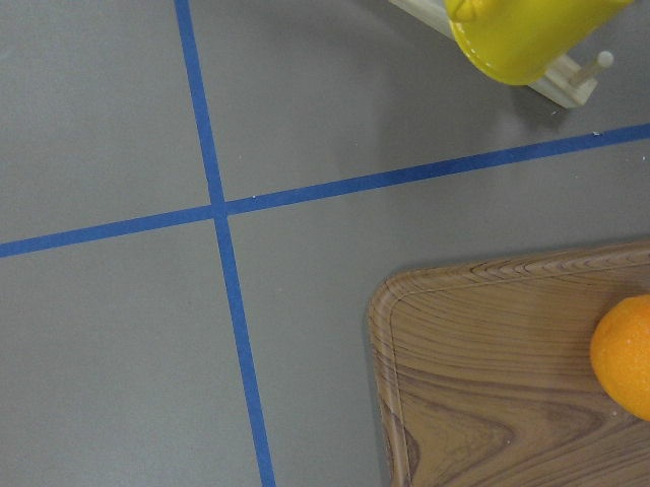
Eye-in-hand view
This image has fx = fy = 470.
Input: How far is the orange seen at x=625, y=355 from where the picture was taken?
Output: 26.5 centimeters
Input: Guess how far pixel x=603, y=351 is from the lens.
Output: 27.9 centimeters
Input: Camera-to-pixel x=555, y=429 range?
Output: 31.5 centimeters
